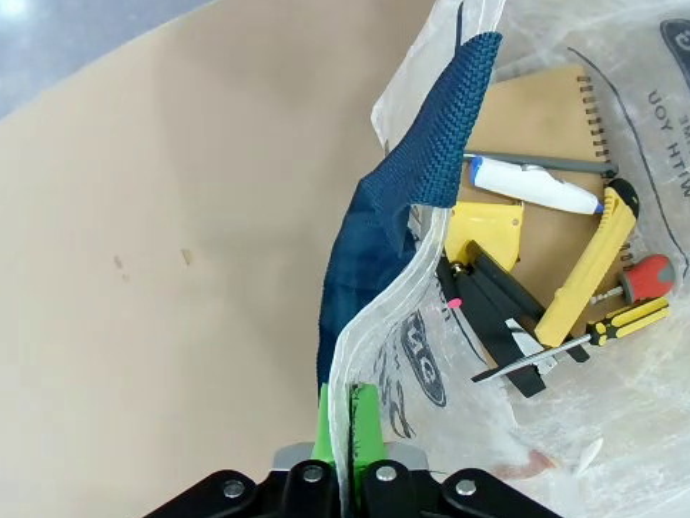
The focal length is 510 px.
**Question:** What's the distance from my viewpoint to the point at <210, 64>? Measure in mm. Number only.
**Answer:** 392

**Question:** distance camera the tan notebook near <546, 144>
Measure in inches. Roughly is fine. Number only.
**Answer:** 13

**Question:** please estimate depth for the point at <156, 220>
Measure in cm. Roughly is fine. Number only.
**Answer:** 39

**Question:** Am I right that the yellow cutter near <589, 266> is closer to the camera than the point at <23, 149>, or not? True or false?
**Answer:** true

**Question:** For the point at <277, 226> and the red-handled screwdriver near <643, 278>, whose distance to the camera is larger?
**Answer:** point at <277, 226>

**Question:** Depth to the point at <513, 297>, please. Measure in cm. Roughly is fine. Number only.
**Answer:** 32

